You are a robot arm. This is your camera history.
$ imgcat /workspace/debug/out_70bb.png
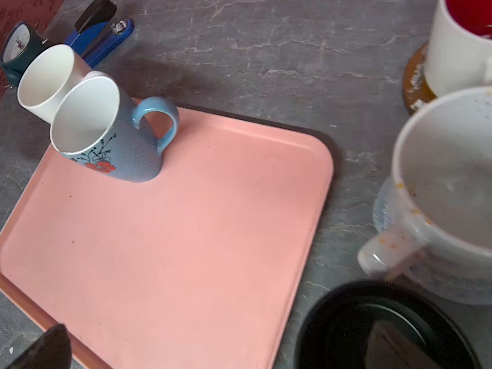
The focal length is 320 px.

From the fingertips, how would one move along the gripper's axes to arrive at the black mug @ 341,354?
3.7 in right, 5.2 in down and 3.3 in forward in the hand's frame.
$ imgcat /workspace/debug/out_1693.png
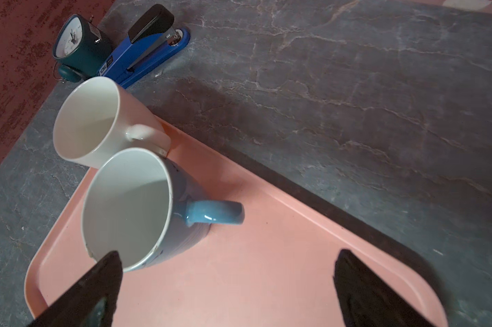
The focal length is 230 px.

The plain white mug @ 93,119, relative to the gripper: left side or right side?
Confirmed: left.
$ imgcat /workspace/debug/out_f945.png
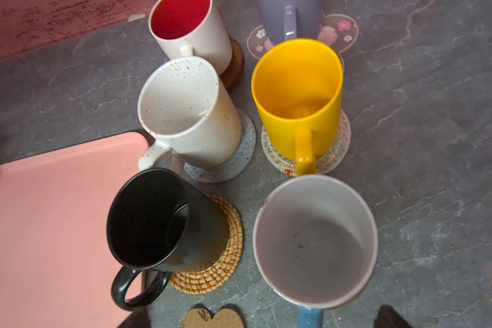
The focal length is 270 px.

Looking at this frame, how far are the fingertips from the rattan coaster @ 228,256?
My estimate: 8.4 in.
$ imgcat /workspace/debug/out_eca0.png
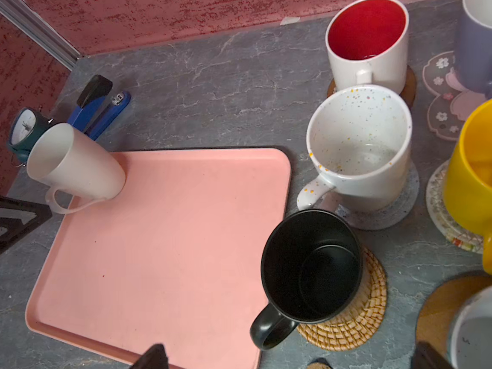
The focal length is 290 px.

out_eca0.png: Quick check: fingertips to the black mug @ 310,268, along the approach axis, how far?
7.1 in or so.
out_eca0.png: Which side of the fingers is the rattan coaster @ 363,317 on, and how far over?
3.1 in right, roughly.
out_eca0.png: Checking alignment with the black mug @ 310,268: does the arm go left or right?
The black mug @ 310,268? right.
